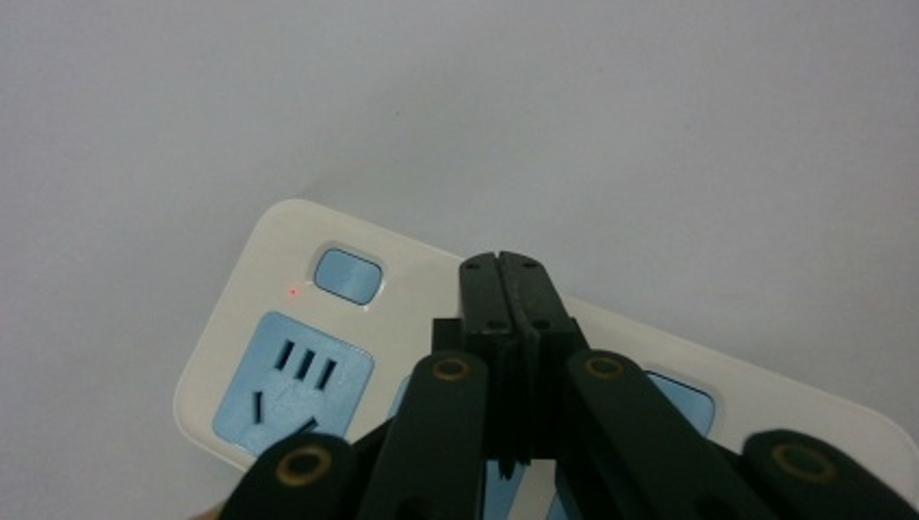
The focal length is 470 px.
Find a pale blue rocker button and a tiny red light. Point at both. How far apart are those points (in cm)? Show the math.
Pale blue rocker button: at (347, 278), depth ~ 12.5 cm
Tiny red light: at (293, 291), depth ~ 12.6 cm
Offset in the image plane ~ 1.5 cm
Depth offset = 12.6 - 12.5 = 0.1 cm
Straight-line distance = sqrt(offset in the image plane**2 + depth offset**2) = sqrt(1.5**2 + 0.1**2) = 1.5 cm
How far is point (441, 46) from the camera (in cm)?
17.3
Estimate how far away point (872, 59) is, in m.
0.15
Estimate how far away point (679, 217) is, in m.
0.14
